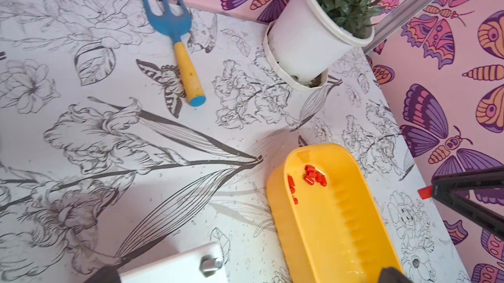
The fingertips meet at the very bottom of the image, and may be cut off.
left/right shift for the tray @ (337,246)	right by 5.6 inches
fingertip approach distance the tray @ (337,246)	9.4 inches
